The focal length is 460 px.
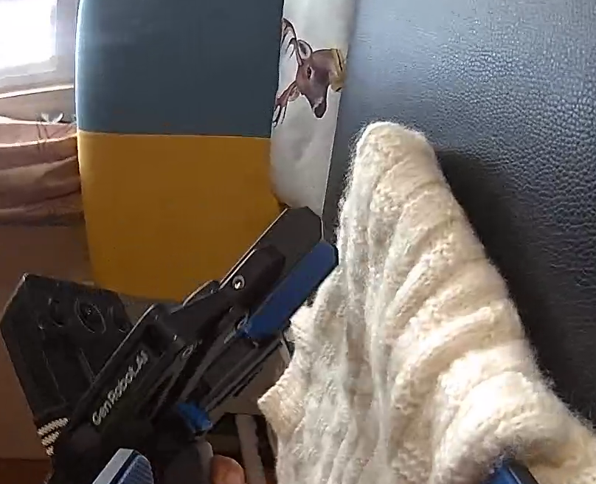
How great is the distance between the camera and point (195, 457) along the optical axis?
18.0 cm

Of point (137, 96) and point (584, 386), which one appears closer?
point (584, 386)

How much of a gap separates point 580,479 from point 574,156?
0.09 metres

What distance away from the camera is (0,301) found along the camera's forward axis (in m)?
1.22

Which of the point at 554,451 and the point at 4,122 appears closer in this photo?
the point at 554,451

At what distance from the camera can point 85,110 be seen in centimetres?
85.3

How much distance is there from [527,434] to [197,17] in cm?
85.2

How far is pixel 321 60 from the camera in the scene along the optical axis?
603 mm

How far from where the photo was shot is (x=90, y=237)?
3.262 ft

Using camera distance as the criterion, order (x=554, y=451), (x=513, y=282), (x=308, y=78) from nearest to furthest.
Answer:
(x=554, y=451) → (x=513, y=282) → (x=308, y=78)

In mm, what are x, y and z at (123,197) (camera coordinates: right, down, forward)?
(-370, -105, 919)

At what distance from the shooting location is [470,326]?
0.12 meters

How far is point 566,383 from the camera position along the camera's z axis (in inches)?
4.23

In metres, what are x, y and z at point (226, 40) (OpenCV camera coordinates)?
(-0.131, -0.377, 0.776)

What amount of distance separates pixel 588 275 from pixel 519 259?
0.101 ft

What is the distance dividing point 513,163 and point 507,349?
62 mm

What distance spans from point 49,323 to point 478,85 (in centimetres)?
21.6

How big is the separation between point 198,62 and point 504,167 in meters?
0.77

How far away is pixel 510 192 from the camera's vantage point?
0.453 feet

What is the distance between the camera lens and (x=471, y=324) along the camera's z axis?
12.5 centimetres

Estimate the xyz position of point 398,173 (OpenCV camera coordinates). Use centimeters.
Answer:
(3.8, -2.7, 16.9)

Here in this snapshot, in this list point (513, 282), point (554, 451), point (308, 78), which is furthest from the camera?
point (308, 78)

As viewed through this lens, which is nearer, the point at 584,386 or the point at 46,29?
the point at 584,386
